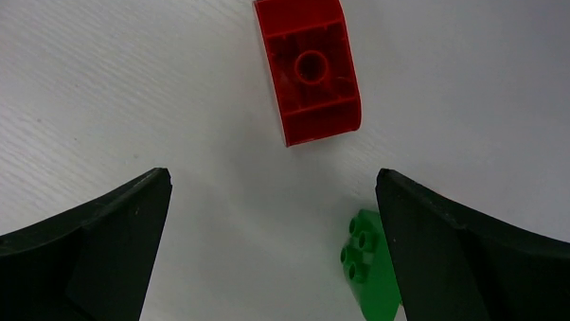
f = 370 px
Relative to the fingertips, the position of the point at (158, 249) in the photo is lower.
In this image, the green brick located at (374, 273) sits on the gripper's right.
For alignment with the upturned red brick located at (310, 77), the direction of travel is right.
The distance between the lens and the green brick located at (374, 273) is 17 centimetres.
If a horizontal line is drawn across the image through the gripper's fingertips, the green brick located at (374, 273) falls below it.
